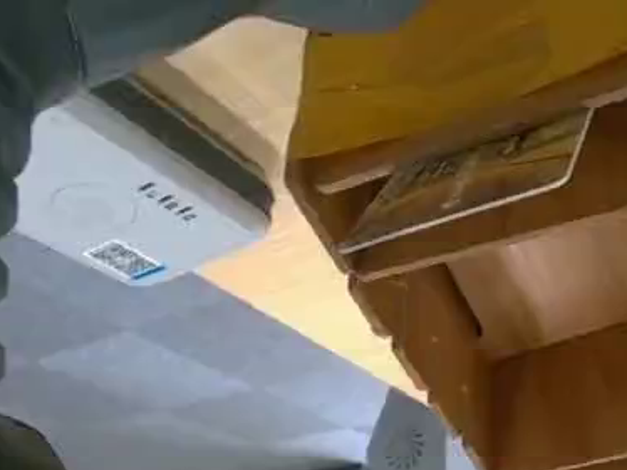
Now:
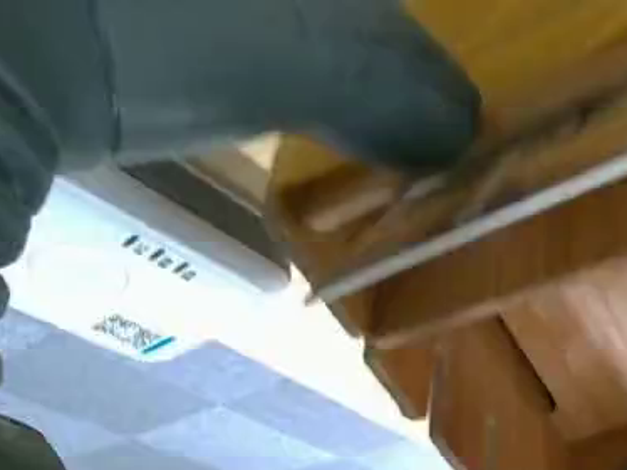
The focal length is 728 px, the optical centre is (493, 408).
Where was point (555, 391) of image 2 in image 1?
[483, 321]
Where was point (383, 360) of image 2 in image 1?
[361, 289]
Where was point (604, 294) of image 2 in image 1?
[526, 252]
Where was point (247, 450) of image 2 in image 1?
[155, 378]
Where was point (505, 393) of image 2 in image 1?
[446, 321]
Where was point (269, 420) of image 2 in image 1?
[179, 348]
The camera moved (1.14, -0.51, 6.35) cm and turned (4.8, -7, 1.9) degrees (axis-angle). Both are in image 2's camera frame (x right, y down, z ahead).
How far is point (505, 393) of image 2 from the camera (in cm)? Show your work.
Match in image 1: (446, 321)
Lens distortion: small
Corrected for the turn = (446, 321) rotated by (-4.8, 7, -1.9) degrees = (533, 383)
Shift in x = 533 - 505 = 28 px
Pixels from centre = 533 - 493 = 40 px
Depth = (focal length * move right - pixels from centre * move ahead) / shift = (728 * 1.14 - 40 * 6.35) / 28 = (829.92 - 254) / 28 = 575.92 / 28 = 20.6 cm
